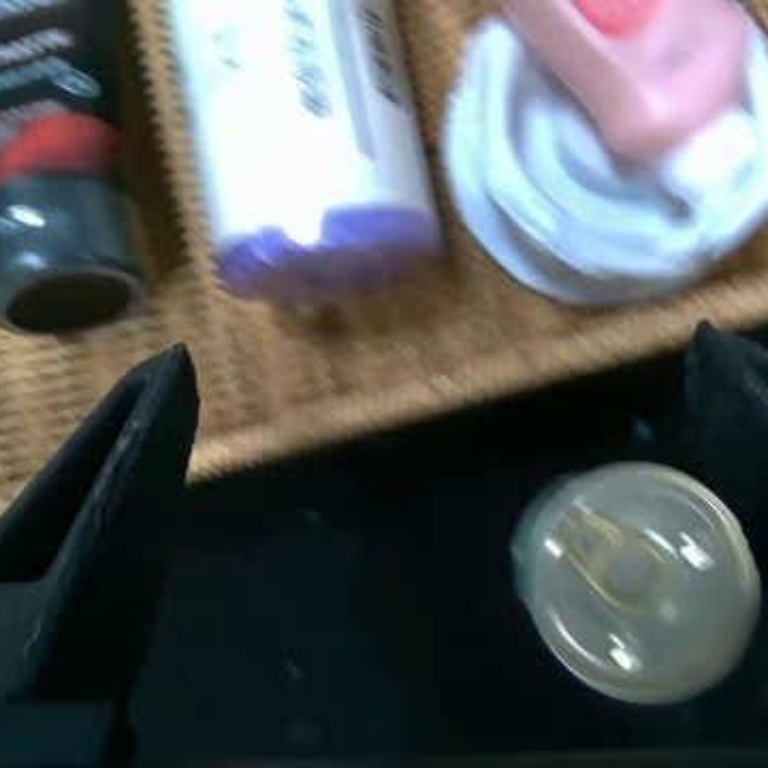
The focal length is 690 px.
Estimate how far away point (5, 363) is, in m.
0.230
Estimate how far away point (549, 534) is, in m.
0.198
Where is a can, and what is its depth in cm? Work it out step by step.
Position in the image: (636, 581)
Edges: (583, 474), (700, 695)
Apparent size = √((700 − 583)² + (695 − 474)²) = 250 px
Physical size ≈ 6.9 cm
Depth = focal length × physical size ÷ apparent size = 690 × 6.9 ÷ 250 = 19.0 cm
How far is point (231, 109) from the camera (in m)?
0.185
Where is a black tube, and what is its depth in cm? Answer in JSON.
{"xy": [37, 158], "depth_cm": 18.8}
